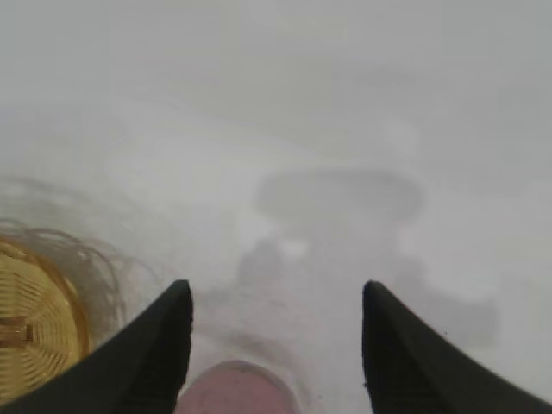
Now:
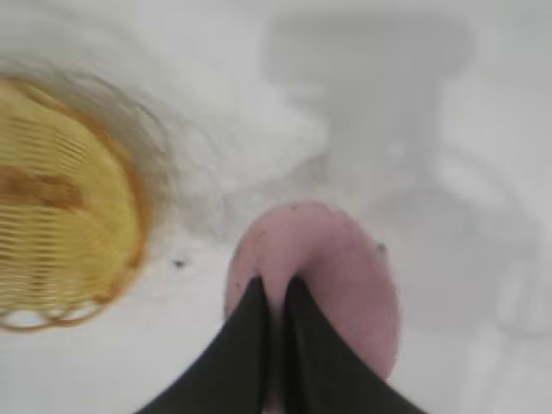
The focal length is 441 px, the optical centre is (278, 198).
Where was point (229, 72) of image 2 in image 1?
[167, 217]
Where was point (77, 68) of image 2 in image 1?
[41, 224]
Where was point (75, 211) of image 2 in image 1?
[27, 349]
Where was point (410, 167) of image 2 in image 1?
[318, 282]
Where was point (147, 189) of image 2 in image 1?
[96, 323]
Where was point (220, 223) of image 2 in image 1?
hidden
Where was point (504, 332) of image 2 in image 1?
out of view
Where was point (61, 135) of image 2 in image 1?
[22, 280]
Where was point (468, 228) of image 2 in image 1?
hidden
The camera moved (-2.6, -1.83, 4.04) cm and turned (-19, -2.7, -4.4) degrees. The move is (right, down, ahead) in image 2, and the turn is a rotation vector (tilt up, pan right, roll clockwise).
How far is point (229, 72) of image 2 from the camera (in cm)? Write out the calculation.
In image 1: (167, 217)
Lens distortion: small
With the camera's turn undone = (167, 217) rotated by (19, 2.7, 4.4) degrees = (189, 60)
Disparity in x = 189 - 229 = -40 px
Pixels from centre = 189 - 278 = -89 px
Depth = (focal length · move right - pixels from centre · move ahead) / disparity = (441 · (-2.6) - (-89) · 4.04) / (-40) = (-1146.6 - (-359.56)) / (-40) = -787.04 / (-40) = 19.7 cm
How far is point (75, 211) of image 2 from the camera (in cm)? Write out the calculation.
In image 1: (27, 349)
Lens distortion: small
With the camera's turn undone = (27, 349) rotated by (19, 2.7, 4.4) degrees = (60, 178)
Disparity in y = 178 - 211 = -33 px
Pixels from centre = 178 - 198 = -20 px
Depth = (focal length · move down - pixels from centre · move ahead) / disparity = (441 · (-1.83) - (-20) · 4.04) / (-33) = (-807.03 - (-80.8)) / (-33) = -726.23 / (-33) = 22.0 cm
